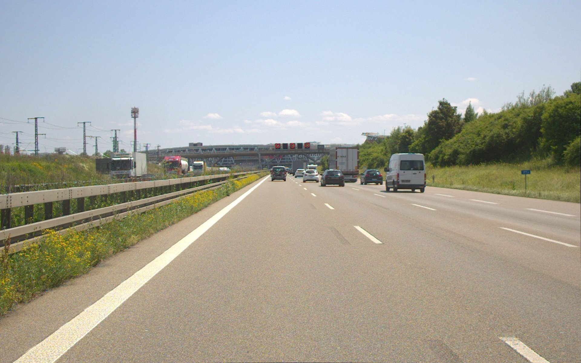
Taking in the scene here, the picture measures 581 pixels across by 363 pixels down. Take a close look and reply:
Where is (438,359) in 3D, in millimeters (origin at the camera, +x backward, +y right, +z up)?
(-8368, 1213, -1460)

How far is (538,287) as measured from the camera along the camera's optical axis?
44.8 ft

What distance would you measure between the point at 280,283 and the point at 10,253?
4.13 meters

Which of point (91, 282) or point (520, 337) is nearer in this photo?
point (520, 337)

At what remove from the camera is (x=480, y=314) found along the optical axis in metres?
10.9

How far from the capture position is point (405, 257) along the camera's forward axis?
17765mm

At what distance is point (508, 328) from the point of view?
9.99 m

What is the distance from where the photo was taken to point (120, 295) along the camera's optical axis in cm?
1233

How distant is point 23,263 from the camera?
1211cm

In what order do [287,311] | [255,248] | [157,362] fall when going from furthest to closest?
[255,248]
[287,311]
[157,362]

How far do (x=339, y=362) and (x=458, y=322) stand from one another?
8.50 feet

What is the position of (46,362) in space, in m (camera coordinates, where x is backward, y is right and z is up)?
(-8.13, -1.90, -1.44)

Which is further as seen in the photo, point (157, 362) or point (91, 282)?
point (91, 282)

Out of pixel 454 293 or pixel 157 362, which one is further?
pixel 454 293

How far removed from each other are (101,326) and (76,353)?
1473 mm

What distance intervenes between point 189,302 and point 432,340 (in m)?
3.37

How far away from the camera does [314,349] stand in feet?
28.8

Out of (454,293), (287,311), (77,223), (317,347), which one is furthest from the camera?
(77,223)

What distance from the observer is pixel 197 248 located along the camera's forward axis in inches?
768

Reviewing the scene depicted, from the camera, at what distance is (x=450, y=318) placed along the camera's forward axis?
34.8ft

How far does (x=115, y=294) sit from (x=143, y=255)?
5.41 metres

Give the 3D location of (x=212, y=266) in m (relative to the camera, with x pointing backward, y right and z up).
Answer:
(-15.95, -1.17, -1.36)

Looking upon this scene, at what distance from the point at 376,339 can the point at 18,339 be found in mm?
3190
